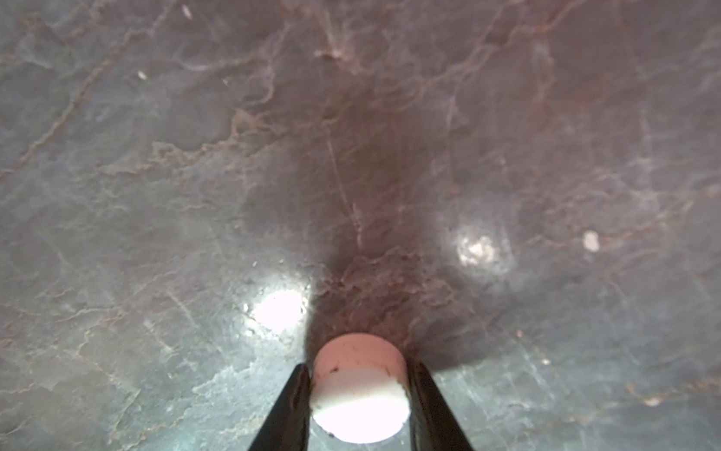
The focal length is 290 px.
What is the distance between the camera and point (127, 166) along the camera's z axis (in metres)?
0.08

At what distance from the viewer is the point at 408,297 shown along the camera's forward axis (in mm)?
89

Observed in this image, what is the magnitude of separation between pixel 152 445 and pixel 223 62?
140 millimetres

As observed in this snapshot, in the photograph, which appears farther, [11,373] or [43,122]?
[11,373]

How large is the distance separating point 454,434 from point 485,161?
6.0cm

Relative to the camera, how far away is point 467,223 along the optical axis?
80mm

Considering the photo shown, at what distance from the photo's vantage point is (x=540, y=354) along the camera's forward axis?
0.10 metres

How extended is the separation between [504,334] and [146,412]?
5.24 inches

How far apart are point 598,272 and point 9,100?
0.16m

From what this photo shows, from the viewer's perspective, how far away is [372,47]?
65mm

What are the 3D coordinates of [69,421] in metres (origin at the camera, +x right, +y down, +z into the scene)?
(-0.116, 0.072, 0.116)

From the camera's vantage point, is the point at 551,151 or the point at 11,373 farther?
the point at 11,373

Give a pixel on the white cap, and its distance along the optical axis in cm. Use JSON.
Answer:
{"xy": [360, 409], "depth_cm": 8.9}

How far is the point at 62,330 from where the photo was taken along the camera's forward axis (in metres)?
0.10

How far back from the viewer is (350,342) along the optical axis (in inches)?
3.62

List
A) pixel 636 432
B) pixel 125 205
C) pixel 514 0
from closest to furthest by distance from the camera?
pixel 514 0 < pixel 125 205 < pixel 636 432

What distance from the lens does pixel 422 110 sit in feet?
0.23

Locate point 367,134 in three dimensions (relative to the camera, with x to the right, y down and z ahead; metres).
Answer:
(0.002, -0.021, 0.072)
